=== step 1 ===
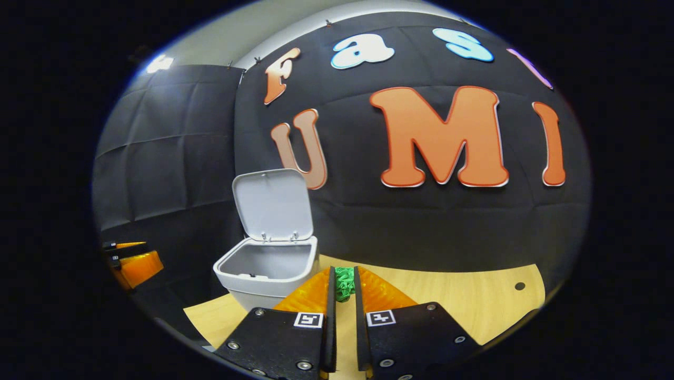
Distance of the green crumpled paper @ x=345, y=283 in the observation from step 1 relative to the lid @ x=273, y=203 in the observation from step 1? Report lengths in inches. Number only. 12.1
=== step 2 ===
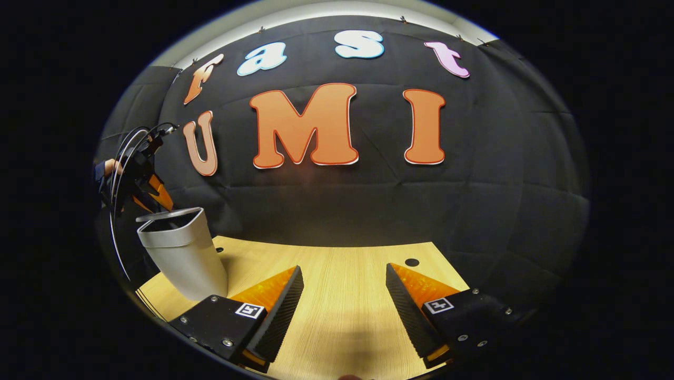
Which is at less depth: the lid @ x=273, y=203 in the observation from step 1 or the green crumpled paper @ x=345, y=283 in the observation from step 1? green crumpled paper
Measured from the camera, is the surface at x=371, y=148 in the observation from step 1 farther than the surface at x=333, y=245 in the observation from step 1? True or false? False
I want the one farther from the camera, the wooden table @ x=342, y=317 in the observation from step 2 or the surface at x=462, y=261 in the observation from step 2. surface at x=462, y=261 in the observation from step 2
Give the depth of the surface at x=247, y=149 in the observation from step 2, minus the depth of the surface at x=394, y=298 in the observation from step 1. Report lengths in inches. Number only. 17.4
